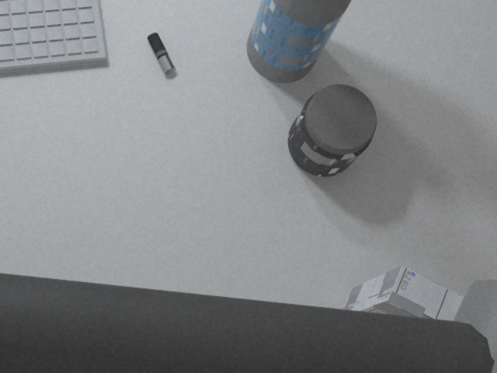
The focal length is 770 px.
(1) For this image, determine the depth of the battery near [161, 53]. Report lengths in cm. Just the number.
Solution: 91.2
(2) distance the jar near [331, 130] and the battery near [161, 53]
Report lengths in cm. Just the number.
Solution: 23.1
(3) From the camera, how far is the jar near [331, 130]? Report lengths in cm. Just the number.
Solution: 83.1
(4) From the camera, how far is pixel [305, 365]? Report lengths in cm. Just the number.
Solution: 38.3
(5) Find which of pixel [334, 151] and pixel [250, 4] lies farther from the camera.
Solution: pixel [250, 4]
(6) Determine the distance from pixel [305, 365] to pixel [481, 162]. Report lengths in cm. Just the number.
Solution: 64.1
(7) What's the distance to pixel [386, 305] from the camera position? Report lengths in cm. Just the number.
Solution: 72.8
